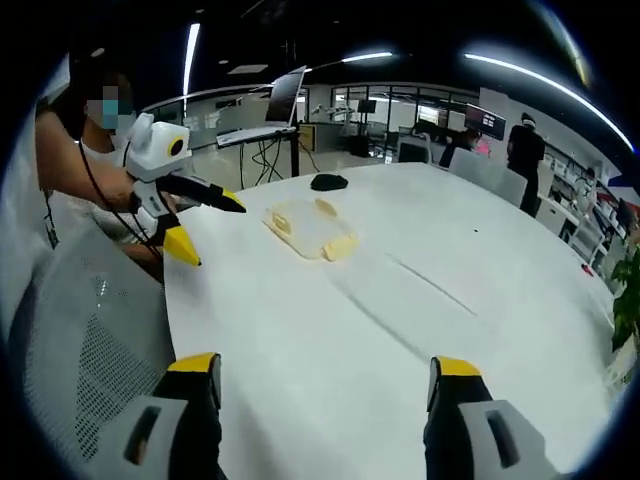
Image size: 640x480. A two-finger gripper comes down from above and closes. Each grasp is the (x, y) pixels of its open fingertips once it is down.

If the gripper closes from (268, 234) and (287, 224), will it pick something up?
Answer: Yes

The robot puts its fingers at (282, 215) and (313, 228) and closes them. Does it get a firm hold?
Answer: No

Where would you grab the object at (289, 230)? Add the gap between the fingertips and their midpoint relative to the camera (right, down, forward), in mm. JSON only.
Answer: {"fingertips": [[266, 224], [297, 238]], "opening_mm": 78, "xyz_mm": [-70, -44, 352]}

